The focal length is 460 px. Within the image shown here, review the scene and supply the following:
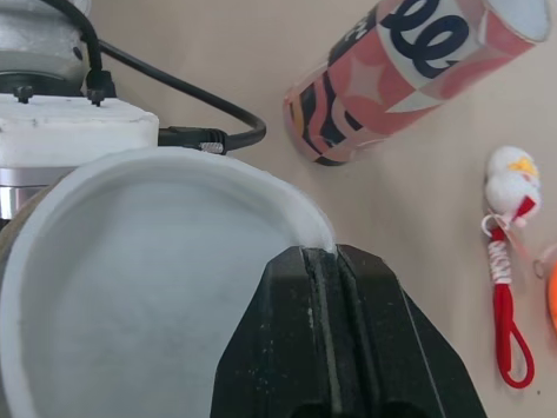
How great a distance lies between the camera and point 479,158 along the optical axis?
417mm

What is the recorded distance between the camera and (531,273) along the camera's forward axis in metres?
0.404

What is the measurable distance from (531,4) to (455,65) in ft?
0.156

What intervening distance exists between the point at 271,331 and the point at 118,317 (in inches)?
1.74

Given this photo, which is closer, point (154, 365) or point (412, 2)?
point (154, 365)

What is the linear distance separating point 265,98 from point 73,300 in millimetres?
238

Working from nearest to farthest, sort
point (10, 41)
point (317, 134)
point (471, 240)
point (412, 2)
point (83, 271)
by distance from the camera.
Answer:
point (83, 271) → point (10, 41) → point (412, 2) → point (317, 134) → point (471, 240)

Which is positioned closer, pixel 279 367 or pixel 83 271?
pixel 279 367

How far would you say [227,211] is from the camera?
10.4 centimetres

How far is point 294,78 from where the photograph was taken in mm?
326

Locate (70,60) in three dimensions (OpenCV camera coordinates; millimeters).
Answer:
(-83, -59, 185)

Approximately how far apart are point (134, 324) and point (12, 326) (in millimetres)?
28

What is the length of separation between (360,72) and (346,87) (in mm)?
13

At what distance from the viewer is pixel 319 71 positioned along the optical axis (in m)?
0.277

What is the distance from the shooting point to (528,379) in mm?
350

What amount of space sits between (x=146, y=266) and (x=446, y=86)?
19.2 cm

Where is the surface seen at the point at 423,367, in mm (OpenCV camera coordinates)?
(19, 21, 61)

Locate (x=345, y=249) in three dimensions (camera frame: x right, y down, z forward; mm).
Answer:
(14, 8, 94)

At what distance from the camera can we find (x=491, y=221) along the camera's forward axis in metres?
0.389

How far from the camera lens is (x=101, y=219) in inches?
3.61

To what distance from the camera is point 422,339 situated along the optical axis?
6.5 cm

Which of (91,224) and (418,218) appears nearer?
(91,224)

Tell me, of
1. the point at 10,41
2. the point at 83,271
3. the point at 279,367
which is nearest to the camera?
the point at 279,367
